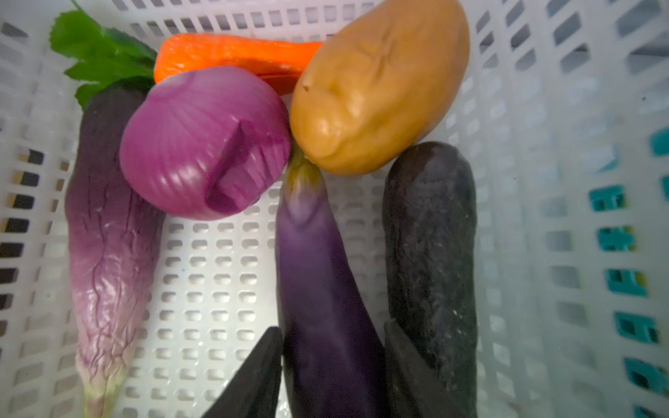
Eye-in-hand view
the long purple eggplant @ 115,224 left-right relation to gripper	left
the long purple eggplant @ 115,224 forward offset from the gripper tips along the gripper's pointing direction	34 mm
